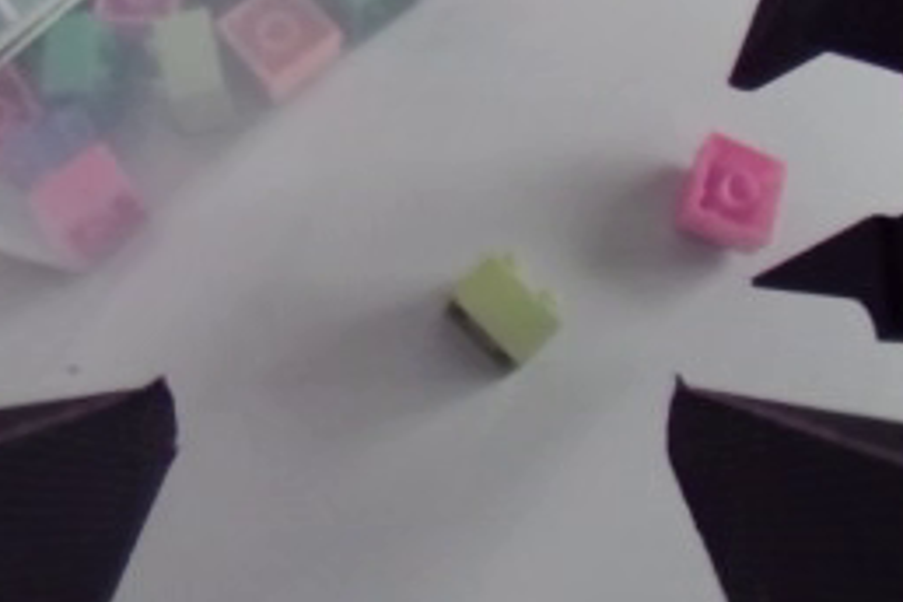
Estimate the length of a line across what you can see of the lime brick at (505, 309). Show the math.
Physical size ≈ 3.2 cm
Opposite edges: (467, 271), (541, 345)
Apparent size = √((541 - 467)² + (345 - 271)²) = 105 px
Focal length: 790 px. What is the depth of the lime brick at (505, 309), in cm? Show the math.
Depth = focal length × physical size / apparent size = 790 × 3.2 / 105 = 24.1 cm
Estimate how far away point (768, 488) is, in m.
0.085
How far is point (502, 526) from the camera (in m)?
0.243
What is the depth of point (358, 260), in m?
0.269
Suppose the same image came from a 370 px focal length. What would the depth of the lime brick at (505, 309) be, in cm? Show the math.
Depth = focal length × physical size / apparent size = 370 × 3.2 / 105 = 11.3 cm
